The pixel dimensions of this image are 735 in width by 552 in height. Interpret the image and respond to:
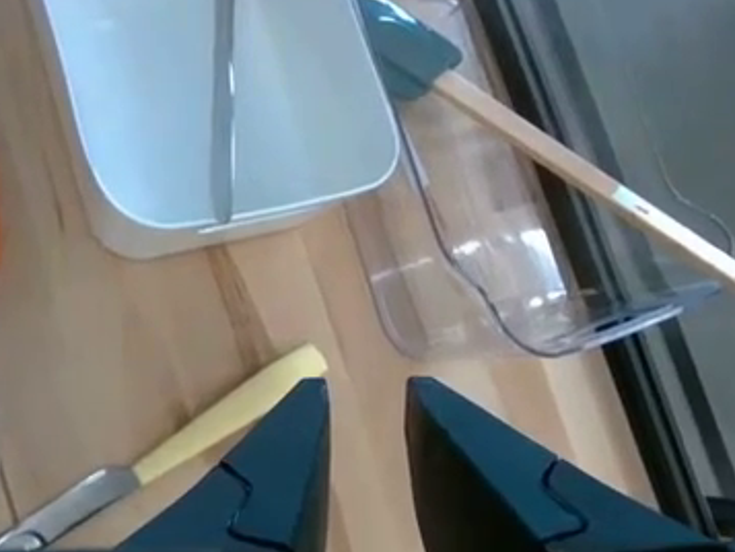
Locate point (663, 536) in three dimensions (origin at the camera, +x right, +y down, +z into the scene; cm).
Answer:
(2.7, 2.4, 6.2)

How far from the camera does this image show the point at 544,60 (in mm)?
470

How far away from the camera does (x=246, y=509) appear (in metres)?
0.063

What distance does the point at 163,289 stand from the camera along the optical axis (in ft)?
1.076

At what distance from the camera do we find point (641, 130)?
1.853 m

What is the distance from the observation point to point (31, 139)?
31.6 centimetres

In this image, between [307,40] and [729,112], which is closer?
[307,40]

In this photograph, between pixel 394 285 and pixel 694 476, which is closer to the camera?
pixel 394 285

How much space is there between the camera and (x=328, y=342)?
0.363 m

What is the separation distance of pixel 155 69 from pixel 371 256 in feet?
0.511

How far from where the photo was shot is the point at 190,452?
1.010ft

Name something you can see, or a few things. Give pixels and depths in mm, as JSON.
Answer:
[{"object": "yellow-handled knife", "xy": [184, 445], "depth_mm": 308}, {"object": "metal spoon", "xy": [225, 66], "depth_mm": 372}]

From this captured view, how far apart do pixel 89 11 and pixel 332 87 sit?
13.4 cm

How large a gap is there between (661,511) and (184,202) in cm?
35.6

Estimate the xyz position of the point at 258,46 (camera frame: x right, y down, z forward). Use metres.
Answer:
(-0.063, -0.131, 0.385)

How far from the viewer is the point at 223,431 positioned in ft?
1.037

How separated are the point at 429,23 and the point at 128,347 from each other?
0.946 ft

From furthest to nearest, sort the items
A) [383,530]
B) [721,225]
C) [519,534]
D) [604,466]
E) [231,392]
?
1. [721,225]
2. [604,466]
3. [383,530]
4. [231,392]
5. [519,534]
